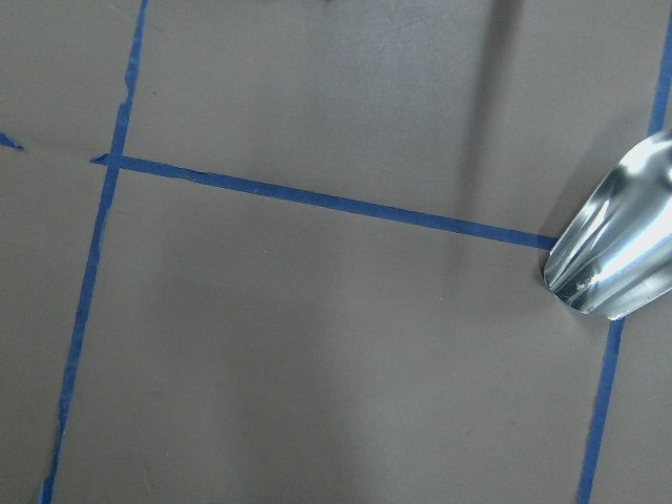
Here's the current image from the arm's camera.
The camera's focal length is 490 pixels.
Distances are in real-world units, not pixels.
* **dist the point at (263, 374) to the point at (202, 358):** 4.9 centimetres
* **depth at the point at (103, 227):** 37.9 centimetres
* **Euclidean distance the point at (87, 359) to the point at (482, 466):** 31.5 centimetres
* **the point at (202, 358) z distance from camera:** 37.5 centimetres
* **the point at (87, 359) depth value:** 37.8 centimetres
